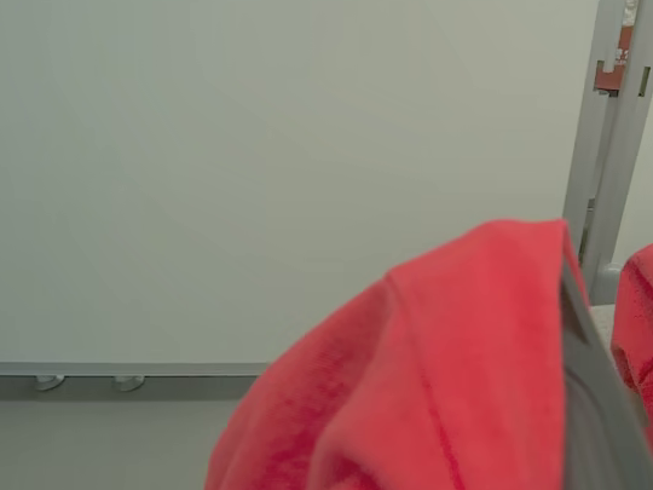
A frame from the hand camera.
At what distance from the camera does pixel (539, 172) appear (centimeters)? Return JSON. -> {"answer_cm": 67.7}
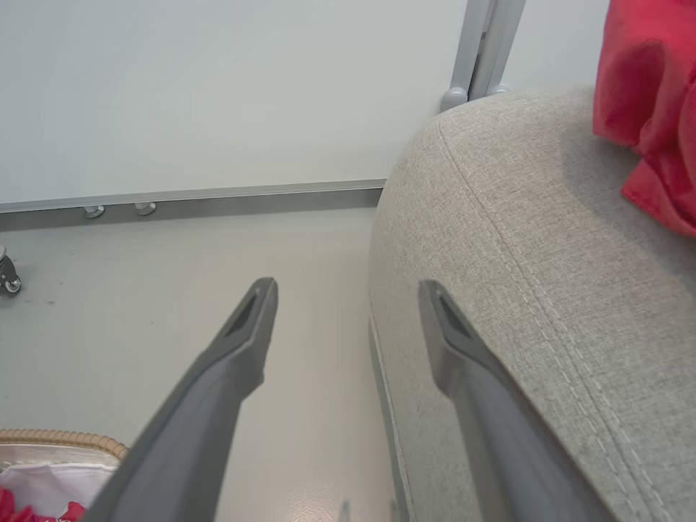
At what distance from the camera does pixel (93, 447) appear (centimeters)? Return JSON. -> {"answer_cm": 28.4}
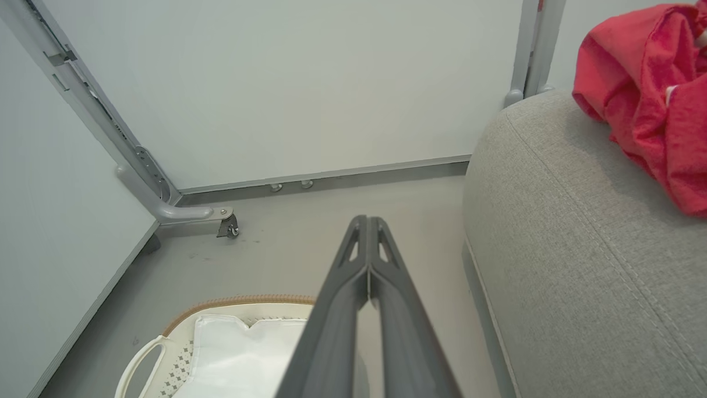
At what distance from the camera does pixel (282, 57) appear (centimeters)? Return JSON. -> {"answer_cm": 62.6}
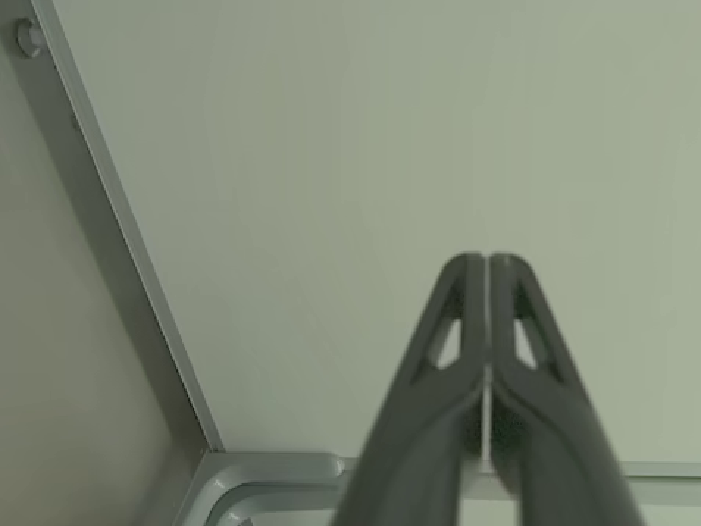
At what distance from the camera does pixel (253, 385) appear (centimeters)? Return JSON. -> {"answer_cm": 92.2}
